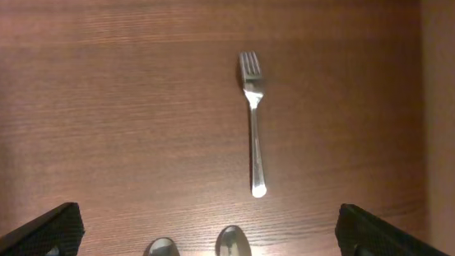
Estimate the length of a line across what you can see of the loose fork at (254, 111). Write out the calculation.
Physical size ≈ 18.8 cm
Edge pixels: (249, 52), (262, 196)
Size in the image = √((262 - 249)² + (196 - 52)²) = 145 px
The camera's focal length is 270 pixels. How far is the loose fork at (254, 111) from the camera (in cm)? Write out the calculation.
Distance = focal length · physical size / size in the image = 270 · 18.8 / 145 = 35.0 cm
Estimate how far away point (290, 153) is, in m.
0.360
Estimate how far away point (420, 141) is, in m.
0.409
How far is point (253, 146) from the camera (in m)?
0.347
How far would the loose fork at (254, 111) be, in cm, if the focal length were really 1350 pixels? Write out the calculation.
Distance = focal length · physical size / size in the image = 1350 · 18.8 / 145 = 175.0 cm
